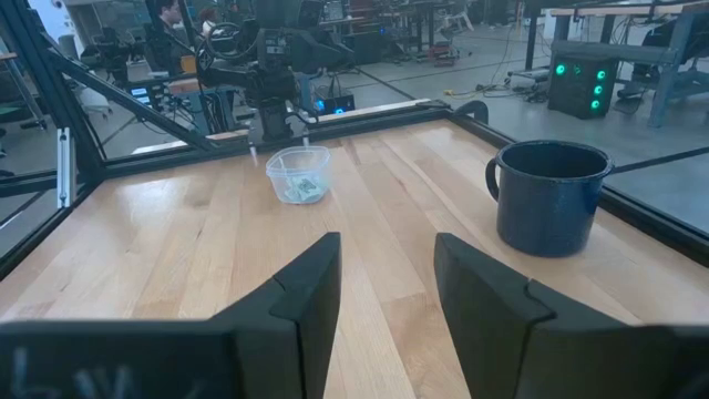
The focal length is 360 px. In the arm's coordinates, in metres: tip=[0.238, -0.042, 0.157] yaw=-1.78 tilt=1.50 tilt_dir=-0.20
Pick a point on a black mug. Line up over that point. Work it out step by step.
Black mug: at (527, 190)
Spot straight below the gripper: below the image
Gap right in the image ≈ 0.141 m
Gap up in the image ≈ 0.218 m
Image right, in the arm's axes = (cos(yaw), sin(yaw)) = (cos(-1.78), sin(-1.78)) = (-0.208, -0.978)
Image up, in the arm's axes = (-sin(yaw), cos(yaw)) = (0.978, -0.208)
Move = gap right * image right + gap up * image up = 0.141 * (-0.208, -0.978) + 0.218 * (0.978, -0.208) = (0.184, -0.183) m
Goal = tip + move = (0.238, -0.042) + (0.184, -0.183) = (0.422, -0.225) m
Distance to move = sqrt(0.184^2 + (-0.183)^2) = 0.260 m
Lined up already (within 0.02 m)? 0.260 >= 0.02, so no
